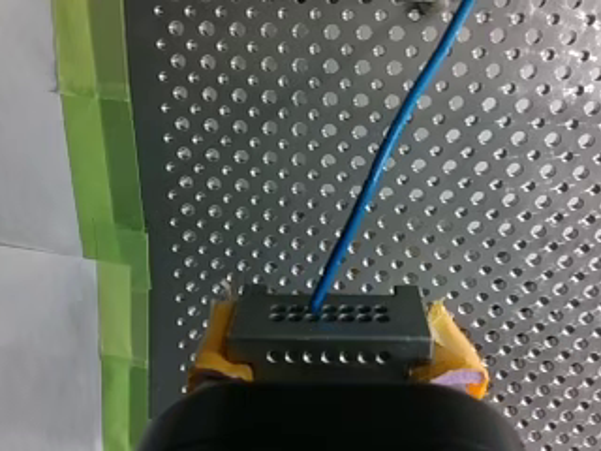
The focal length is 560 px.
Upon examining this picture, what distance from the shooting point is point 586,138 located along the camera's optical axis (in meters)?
0.350

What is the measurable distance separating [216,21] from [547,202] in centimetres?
24.2

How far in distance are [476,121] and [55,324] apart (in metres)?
0.354

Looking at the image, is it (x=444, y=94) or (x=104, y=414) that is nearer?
(x=444, y=94)

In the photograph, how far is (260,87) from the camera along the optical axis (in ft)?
1.217

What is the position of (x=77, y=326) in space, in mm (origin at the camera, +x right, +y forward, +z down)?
(-176, 454, 80)

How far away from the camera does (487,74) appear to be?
346 mm

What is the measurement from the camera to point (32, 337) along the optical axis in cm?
46.8

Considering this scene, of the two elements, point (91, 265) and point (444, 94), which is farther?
point (91, 265)

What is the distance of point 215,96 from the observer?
37.8cm

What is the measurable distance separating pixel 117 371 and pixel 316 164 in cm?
23.7

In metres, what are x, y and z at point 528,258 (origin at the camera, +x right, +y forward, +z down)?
(0.155, 0.379, 0.022)

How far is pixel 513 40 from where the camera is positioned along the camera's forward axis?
338 mm

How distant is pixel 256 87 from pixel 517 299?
0.751 feet

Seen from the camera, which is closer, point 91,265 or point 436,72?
point 436,72

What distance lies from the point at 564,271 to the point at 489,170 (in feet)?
0.287

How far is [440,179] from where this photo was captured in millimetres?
370

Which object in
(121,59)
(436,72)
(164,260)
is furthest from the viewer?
(164,260)

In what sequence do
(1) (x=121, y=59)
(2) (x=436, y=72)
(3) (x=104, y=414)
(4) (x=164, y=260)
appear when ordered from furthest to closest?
(3) (x=104, y=414) > (4) (x=164, y=260) > (1) (x=121, y=59) > (2) (x=436, y=72)

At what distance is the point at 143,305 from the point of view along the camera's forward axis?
0.436 meters

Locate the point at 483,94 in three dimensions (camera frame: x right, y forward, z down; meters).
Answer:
(0.114, 0.350, -0.081)

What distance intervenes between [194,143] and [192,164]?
1.4 centimetres

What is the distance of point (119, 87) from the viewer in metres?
0.387
